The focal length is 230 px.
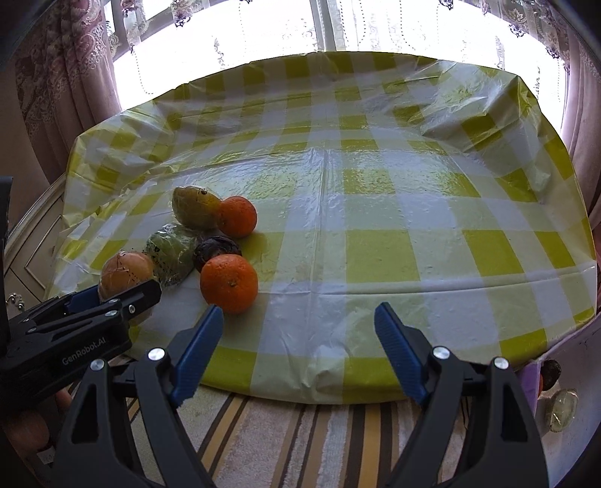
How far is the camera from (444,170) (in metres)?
0.25

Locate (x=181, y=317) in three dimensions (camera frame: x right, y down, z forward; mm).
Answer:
(-96, 58, 165)

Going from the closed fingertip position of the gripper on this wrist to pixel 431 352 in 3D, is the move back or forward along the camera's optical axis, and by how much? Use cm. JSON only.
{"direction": "back", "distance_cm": 6.0}

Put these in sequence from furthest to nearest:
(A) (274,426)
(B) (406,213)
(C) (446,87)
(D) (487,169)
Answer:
(C) (446,87) → (D) (487,169) → (B) (406,213) → (A) (274,426)

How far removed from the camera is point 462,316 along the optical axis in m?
0.13

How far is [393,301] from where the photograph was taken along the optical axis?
0.15 metres

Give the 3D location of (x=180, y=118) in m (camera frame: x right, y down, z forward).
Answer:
(-0.321, -0.348, 0.494)

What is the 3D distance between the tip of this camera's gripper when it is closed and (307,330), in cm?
2.4

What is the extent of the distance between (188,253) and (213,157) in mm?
272

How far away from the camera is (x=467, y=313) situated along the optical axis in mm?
128

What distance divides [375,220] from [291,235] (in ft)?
0.26

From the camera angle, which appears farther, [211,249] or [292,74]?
[292,74]

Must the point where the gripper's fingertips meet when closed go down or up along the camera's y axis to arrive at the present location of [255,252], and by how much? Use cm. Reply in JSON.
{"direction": "up", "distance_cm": 3.2}

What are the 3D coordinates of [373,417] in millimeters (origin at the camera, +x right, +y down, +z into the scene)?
(45, 104, 108)

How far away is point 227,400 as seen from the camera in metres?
0.12

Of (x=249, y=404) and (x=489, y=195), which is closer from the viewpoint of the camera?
(x=249, y=404)

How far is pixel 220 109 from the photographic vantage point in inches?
19.50

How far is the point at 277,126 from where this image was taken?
0.45m

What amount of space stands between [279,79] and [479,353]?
641mm

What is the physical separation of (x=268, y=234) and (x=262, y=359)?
11.7 centimetres

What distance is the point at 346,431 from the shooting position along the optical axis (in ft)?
0.33

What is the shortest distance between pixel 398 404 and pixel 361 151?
31.5 centimetres

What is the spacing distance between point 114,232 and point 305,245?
12.22 inches

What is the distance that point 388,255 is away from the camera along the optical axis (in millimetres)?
176

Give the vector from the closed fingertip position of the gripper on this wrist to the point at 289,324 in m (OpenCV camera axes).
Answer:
(-0.008, 0.016, 0.021)

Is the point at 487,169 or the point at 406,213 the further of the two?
the point at 487,169

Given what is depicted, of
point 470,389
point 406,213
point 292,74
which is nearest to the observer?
point 470,389
